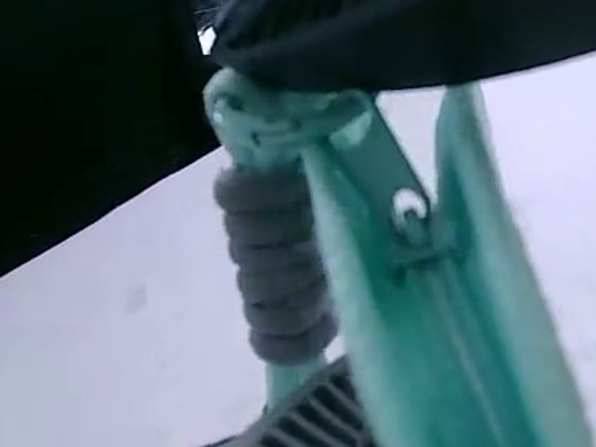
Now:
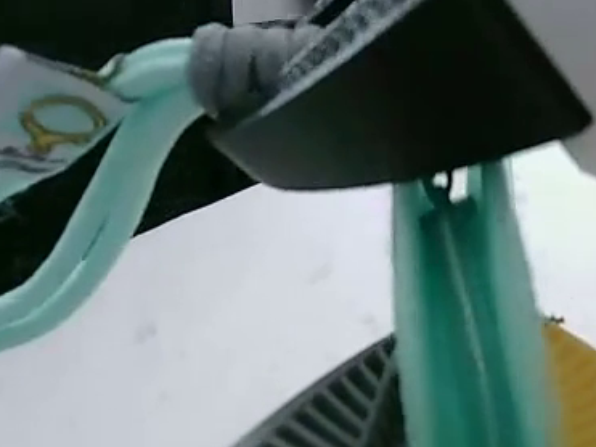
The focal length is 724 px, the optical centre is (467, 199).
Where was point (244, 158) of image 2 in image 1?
moved
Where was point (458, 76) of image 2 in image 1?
moved
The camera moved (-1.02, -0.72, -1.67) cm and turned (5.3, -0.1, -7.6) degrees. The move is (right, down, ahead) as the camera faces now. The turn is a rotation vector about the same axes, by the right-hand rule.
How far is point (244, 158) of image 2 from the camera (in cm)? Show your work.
Same point in image 1: it moved, so can't triangulate
Estimated depth ≈ 12.7 cm
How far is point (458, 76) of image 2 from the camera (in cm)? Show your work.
Same point in image 1: it moved, so can't triangulate
Estimated depth ≈ 8.6 cm
